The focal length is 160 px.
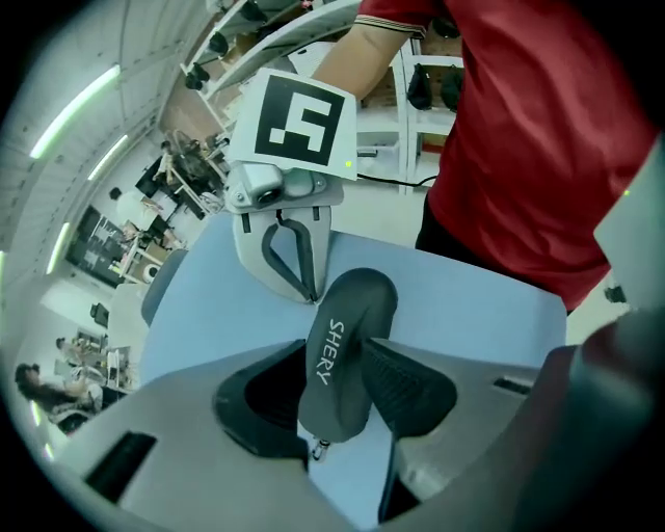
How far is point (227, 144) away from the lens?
6.112ft

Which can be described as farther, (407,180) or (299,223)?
(407,180)

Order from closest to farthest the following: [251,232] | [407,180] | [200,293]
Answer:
[251,232]
[200,293]
[407,180]

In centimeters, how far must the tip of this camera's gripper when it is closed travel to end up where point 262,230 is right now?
10.9

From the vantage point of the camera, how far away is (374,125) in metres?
0.92

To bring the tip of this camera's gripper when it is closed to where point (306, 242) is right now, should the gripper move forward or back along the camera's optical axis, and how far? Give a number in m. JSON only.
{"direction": "forward", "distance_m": 0.048}

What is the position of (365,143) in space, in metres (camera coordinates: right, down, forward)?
(0.256, -1.012, 1.134)

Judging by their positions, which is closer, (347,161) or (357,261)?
(347,161)

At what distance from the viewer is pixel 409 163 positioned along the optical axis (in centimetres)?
106.1

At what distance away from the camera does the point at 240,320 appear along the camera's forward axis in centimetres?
22.9

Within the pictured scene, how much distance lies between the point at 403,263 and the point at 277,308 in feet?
0.62

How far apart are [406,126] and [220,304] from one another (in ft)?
4.59

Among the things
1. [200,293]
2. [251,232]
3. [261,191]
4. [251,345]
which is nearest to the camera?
[261,191]

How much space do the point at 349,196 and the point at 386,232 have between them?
53.8cm

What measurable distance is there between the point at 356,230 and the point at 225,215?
1062mm

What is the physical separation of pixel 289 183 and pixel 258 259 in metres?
0.07

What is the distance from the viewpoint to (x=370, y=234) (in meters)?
1.27

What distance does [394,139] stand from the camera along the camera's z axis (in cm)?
109.3

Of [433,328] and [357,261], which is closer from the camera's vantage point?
[433,328]

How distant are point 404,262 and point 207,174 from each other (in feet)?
10.95

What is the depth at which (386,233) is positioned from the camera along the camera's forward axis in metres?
1.23

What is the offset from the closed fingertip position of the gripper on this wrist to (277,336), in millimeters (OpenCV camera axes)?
(-88, 49, 93)

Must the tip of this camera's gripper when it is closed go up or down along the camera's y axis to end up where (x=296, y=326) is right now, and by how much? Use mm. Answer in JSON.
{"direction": "down", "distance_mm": 33}

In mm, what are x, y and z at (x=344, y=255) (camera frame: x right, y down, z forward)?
(14, -12, 229)

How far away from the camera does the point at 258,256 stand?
0.13 meters

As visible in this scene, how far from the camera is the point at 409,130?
0.85m

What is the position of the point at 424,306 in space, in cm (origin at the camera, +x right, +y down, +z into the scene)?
(10.7, 5.1, 17.0)
